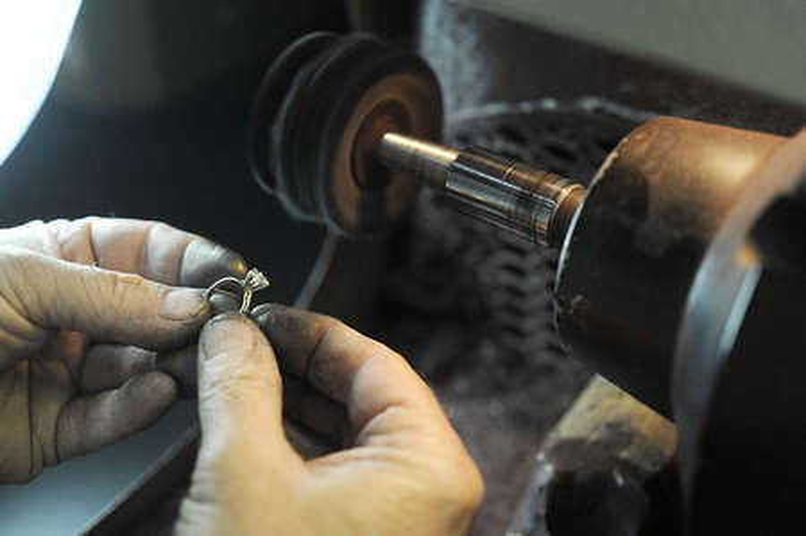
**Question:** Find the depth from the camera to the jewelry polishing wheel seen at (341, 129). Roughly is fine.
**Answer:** 18 inches or so.

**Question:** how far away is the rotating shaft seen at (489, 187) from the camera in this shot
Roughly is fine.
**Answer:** That's 16 inches.

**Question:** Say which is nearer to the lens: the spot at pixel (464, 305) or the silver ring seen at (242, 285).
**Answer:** Going with the silver ring seen at (242, 285).

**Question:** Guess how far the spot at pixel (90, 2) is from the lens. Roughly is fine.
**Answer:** Somewhere near 16 inches.

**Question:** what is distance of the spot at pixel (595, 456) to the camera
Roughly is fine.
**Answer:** 18 inches, roughly.

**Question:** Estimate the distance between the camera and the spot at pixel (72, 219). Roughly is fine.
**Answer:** Somewhere near 16 inches.

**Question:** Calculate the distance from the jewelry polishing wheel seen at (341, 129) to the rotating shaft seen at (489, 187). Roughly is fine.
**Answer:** 3 inches

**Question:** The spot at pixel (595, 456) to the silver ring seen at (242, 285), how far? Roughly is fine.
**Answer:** Roughly 7 inches.

